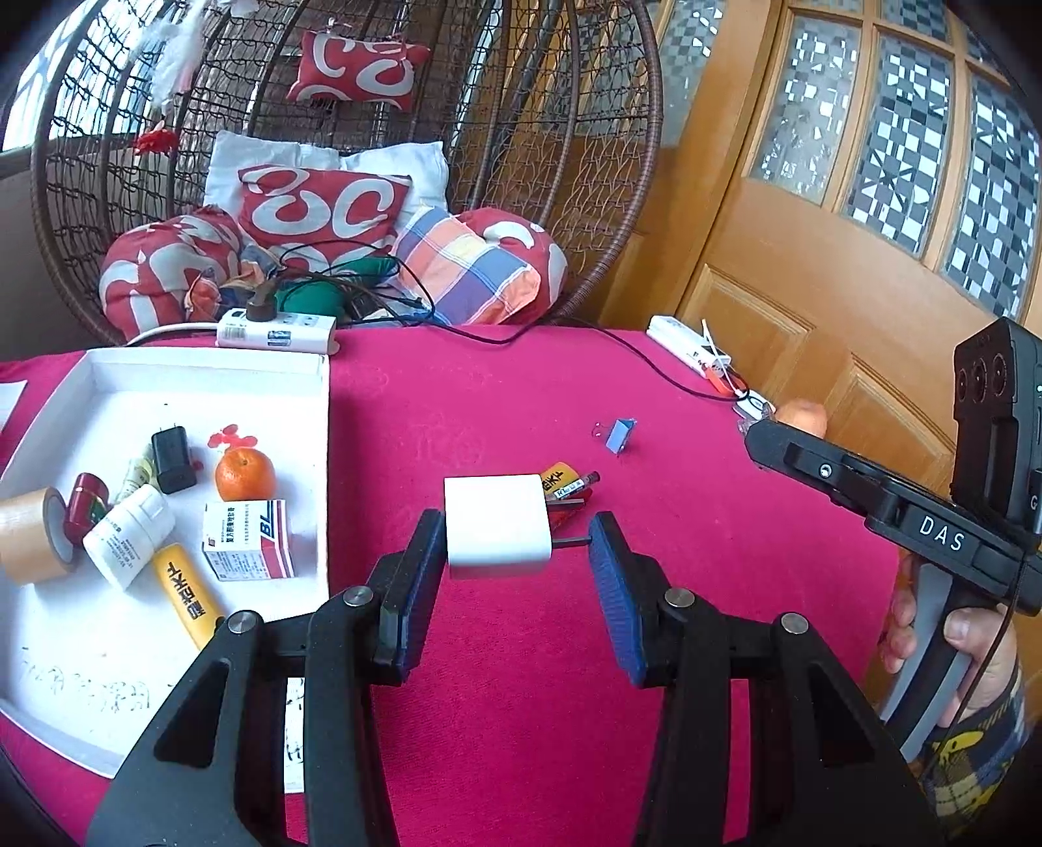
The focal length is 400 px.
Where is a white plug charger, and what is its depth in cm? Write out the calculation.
Position in the image: (497, 525)
Opposite edges: (446, 528), (548, 523)
Span in pixels = sqrt((548 - 446)**2 + (528 - 523)**2) = 102 px
True span ~ 2.8 cm
Distance from the camera = focal length * true span / span in pixels = 400 * 2.8 / 102 = 11.0 cm
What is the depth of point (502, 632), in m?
0.210
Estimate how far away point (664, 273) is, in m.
0.645
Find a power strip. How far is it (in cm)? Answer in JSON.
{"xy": [277, 330], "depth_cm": 33.2}
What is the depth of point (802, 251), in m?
0.449
